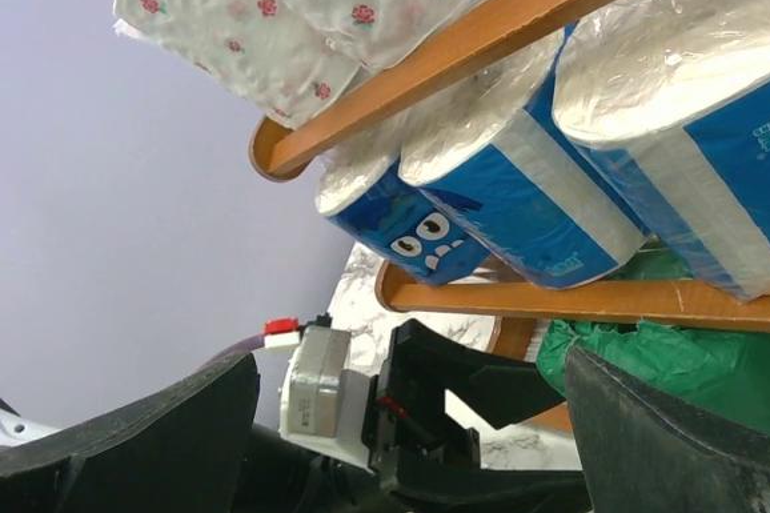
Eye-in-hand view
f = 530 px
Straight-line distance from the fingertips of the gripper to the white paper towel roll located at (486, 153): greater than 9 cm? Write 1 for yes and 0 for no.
1
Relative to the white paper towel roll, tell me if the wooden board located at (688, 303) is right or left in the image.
right
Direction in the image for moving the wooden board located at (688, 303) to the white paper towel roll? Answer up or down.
up
